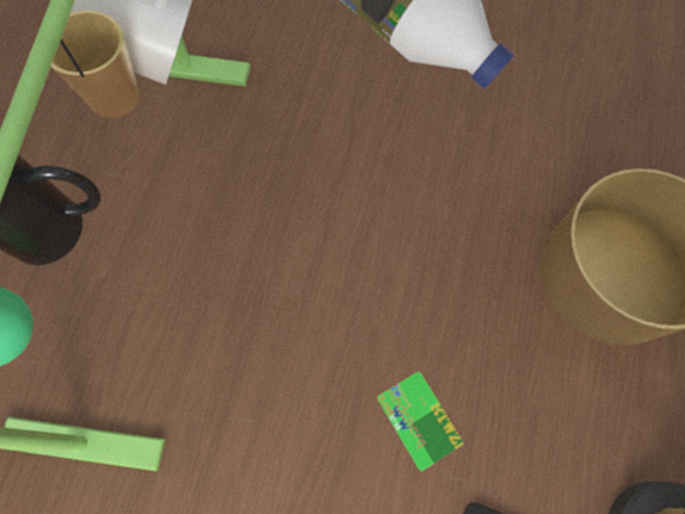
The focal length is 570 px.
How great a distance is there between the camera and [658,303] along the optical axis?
0.643m

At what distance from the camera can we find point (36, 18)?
758 mm

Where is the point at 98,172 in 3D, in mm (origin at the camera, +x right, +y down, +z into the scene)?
(-292, -101, 683)

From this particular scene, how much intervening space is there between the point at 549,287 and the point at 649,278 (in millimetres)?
122

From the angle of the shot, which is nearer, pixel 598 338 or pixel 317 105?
pixel 598 338

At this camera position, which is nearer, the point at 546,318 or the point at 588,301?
the point at 588,301

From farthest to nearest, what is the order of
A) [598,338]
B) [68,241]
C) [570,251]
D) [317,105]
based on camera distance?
[317,105] > [598,338] > [570,251] > [68,241]

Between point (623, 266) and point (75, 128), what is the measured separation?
2.214ft

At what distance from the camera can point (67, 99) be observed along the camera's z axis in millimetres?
717

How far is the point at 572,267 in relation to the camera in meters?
0.572

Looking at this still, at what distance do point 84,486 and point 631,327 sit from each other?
22.13 inches

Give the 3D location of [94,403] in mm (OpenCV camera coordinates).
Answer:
(-258, 153, 593)

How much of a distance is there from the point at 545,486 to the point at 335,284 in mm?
300

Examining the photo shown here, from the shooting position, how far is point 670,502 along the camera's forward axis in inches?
21.40

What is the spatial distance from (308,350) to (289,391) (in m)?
0.048

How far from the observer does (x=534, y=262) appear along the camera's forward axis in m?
0.660

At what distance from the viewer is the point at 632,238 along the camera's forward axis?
66.9 cm

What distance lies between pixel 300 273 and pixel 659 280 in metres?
0.409

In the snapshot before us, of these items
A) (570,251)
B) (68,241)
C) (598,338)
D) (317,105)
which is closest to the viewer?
(68,241)

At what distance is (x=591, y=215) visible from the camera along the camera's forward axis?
678mm

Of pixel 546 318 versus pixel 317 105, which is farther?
pixel 317 105

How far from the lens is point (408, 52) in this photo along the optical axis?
1.327 ft

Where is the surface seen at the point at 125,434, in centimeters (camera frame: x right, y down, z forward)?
(-21.8, 17.9, 57.4)
